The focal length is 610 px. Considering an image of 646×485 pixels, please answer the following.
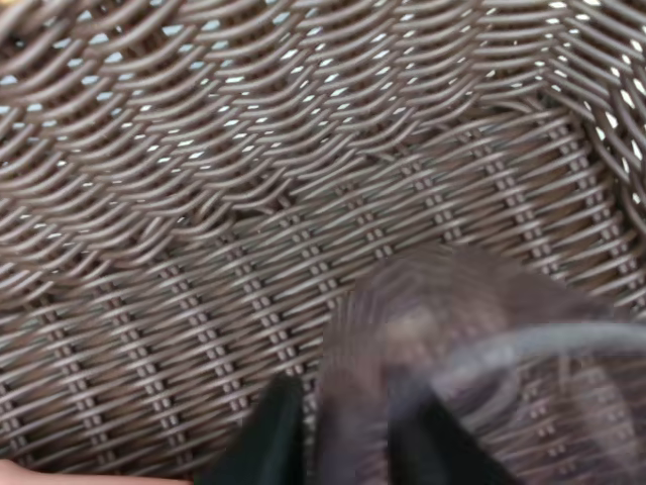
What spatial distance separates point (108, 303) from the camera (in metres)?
0.23

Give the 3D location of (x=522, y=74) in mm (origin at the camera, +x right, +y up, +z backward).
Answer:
(66, 58, -211)

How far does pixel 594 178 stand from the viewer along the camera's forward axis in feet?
0.72

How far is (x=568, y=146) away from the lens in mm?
222

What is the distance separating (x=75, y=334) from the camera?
22.7cm

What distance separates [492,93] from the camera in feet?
0.71

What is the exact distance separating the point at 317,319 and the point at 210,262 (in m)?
0.04

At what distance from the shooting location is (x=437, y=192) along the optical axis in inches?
8.87

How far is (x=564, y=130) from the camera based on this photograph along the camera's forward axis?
0.22 meters

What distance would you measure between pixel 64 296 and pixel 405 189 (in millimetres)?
132

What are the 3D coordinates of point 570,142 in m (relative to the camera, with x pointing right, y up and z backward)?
(0.087, 0.037, -0.222)

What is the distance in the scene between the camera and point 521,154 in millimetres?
224

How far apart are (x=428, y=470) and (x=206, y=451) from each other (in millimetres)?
147

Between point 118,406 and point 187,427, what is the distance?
26mm

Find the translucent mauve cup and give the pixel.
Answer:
(454, 345)
